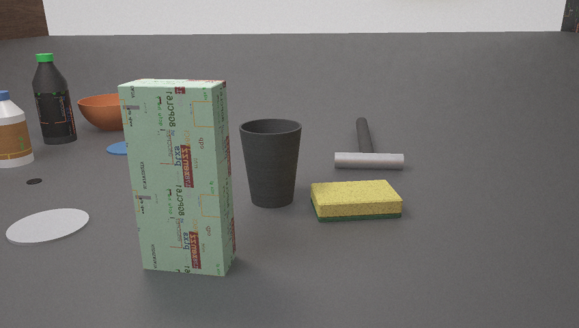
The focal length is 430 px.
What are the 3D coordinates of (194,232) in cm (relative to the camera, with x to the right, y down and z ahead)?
(-9.1, 6.6, 41.8)

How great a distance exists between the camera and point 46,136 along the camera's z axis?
2.826ft

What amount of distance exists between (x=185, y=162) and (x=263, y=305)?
0.479 ft

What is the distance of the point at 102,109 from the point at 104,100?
0.453 ft

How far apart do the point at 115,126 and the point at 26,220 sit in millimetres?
425

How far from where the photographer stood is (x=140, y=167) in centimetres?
40.5

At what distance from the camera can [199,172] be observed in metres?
0.396

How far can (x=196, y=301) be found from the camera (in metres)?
0.394

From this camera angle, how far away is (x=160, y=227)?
423 mm

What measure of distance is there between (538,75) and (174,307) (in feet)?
5.715

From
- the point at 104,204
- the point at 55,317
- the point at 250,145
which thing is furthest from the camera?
the point at 104,204

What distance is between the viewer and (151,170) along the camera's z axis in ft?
1.325

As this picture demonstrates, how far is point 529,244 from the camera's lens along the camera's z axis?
482mm

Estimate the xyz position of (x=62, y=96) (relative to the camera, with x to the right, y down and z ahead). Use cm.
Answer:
(-44.4, -13.3, 85.0)

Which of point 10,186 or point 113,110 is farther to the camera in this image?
point 113,110

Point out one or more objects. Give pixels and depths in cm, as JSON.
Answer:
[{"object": "sponge", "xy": [355, 201], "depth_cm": 53.4}, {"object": "coaster", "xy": [47, 227], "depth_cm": 52.5}, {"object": "hammer", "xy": [367, 154], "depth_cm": 70.6}, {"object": "bottle", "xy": [53, 102], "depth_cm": 84.1}]

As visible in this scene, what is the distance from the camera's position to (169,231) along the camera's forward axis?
0.423m
